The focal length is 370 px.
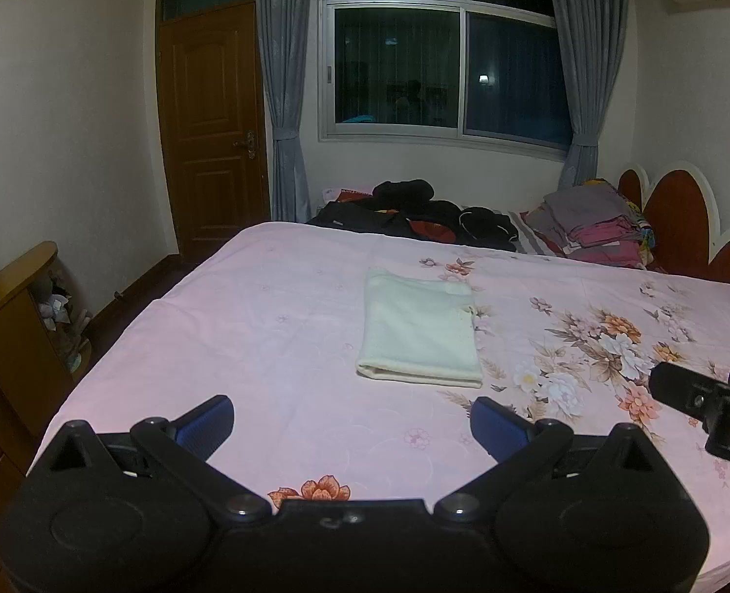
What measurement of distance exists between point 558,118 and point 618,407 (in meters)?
2.165

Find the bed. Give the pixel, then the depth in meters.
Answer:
[265,334], 0.582 meters

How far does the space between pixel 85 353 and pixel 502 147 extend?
9.183ft

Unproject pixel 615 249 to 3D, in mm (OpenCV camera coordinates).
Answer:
(1246, -250, 1490)

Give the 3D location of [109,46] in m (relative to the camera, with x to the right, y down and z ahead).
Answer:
(-1.639, -1.671, 1.496)

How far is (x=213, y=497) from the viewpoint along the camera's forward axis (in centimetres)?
5.8

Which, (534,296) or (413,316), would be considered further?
(534,296)

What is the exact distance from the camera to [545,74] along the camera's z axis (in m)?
1.788

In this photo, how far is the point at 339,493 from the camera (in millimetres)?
349

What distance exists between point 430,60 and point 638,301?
1884 mm

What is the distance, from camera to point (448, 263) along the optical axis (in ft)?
2.743

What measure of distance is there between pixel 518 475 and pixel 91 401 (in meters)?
0.575

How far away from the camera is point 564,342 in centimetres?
58.8

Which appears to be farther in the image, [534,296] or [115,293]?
[115,293]

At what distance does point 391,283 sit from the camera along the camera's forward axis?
0.718 meters

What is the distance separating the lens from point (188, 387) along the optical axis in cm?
46.4

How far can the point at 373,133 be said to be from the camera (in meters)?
2.132

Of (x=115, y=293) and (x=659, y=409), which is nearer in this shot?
(x=659, y=409)
